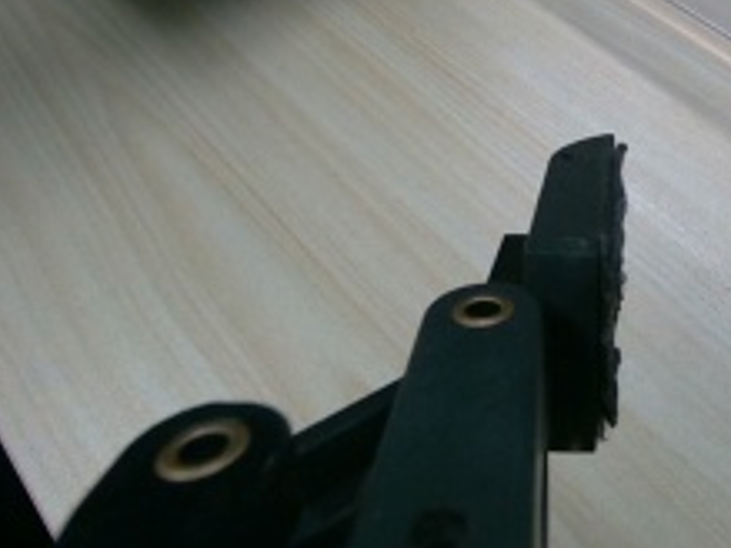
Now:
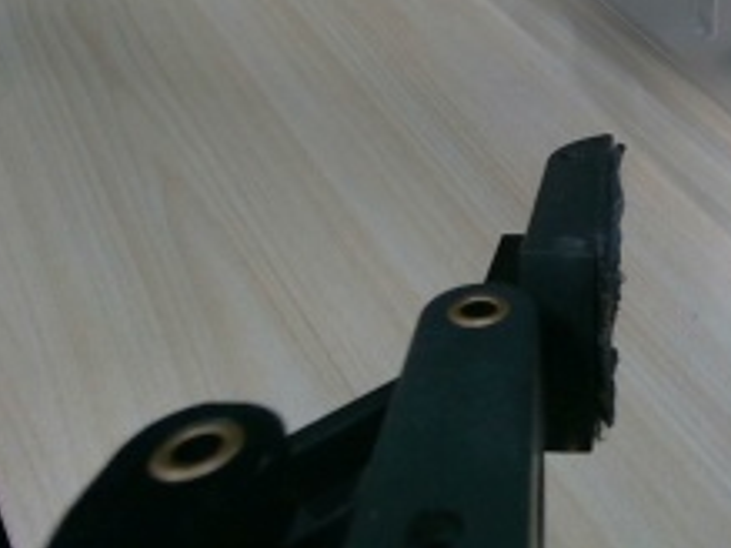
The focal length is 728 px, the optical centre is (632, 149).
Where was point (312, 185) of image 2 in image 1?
[250, 81]
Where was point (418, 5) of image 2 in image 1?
out of view
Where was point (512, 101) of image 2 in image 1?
out of view
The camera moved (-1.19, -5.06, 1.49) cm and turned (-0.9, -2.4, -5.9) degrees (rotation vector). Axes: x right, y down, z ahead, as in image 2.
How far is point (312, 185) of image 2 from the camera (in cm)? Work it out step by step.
Same point in image 1: (250, 81)
Lens distortion: small
Corrected for the turn = (250, 81) rotated by (0.9, 2.4, 5.9) degrees = (297, 34)
Disparity in y = 34 − 185 = -151 px
Pixels from centre = 34 − 149 = -115 px
Depth = (focal length × move down − pixels from centre × move ahead) ÷ disparity = (728 × (-5.06) − (-115) × 1.49) ÷ (-151) = (-3683.68 − (-171.35)) ÷ (-151) = -3512.33 ÷ (-151) = 23.3 cm
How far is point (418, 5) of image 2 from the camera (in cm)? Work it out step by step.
Same point in image 1: out of view, so can't triangulate
Depth by eye ≈ 27.9 cm
